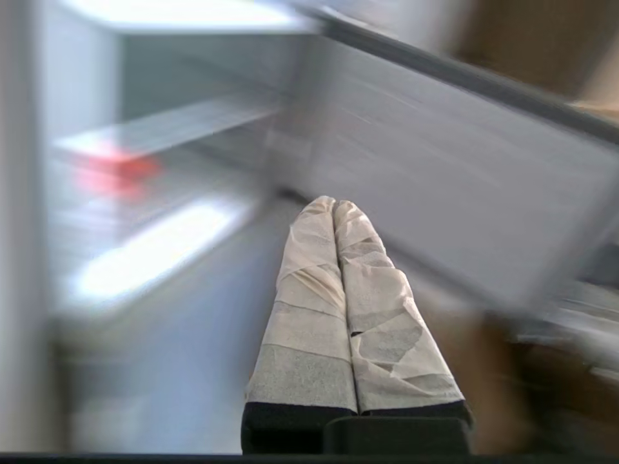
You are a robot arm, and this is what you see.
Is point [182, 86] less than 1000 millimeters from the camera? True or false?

True

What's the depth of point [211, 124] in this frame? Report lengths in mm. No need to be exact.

~617 millimeters

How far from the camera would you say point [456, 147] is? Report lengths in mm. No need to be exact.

~774 millimeters

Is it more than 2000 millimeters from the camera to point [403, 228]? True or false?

False

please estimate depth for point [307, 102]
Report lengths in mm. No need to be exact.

~817 millimeters

